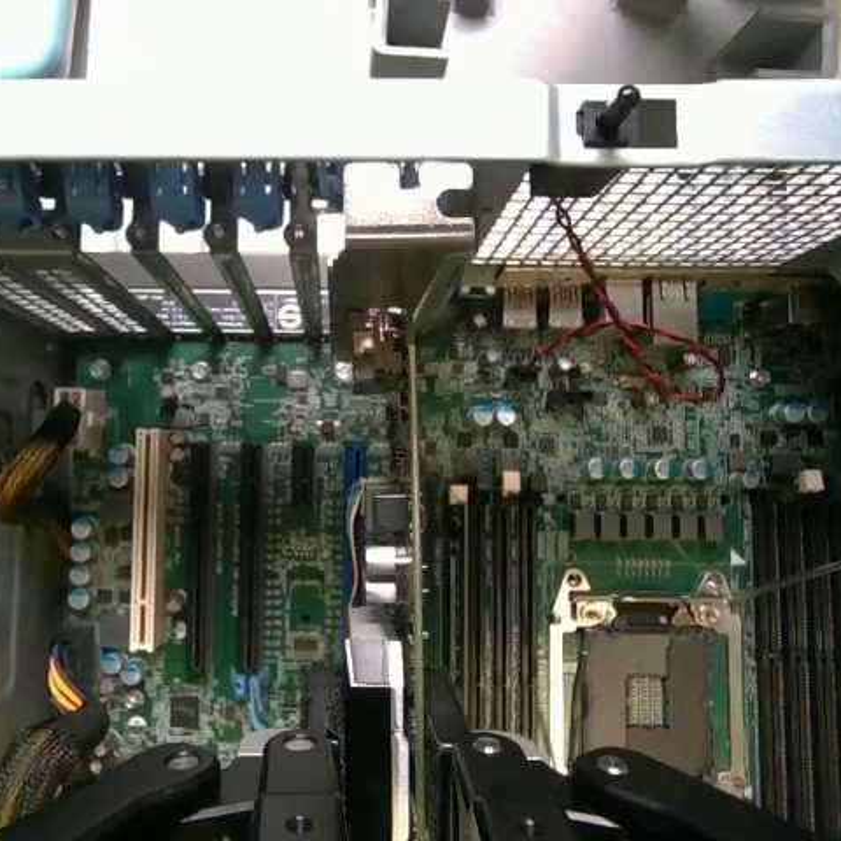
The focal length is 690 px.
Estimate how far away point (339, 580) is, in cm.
27.8
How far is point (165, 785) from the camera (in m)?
0.09
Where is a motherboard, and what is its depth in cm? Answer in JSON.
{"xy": [289, 395], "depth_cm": 28.4}
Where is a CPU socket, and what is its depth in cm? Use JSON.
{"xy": [640, 675], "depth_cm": 27.0}
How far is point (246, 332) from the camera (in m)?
0.28
